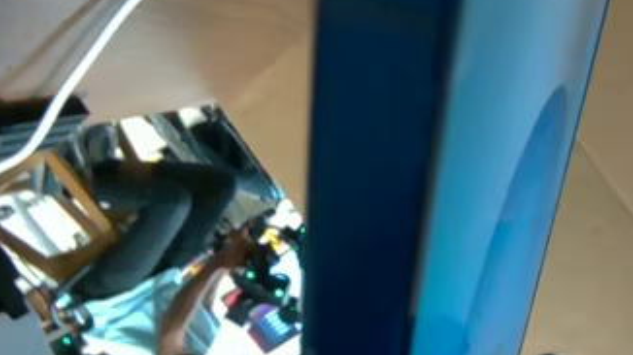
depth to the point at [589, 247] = 80.2cm.
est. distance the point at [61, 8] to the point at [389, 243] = 51.9cm.
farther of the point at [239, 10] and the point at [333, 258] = The point at [239, 10].
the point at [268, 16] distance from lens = 80.0cm.
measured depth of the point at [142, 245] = 192.3cm.
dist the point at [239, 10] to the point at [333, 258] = 69.7cm.
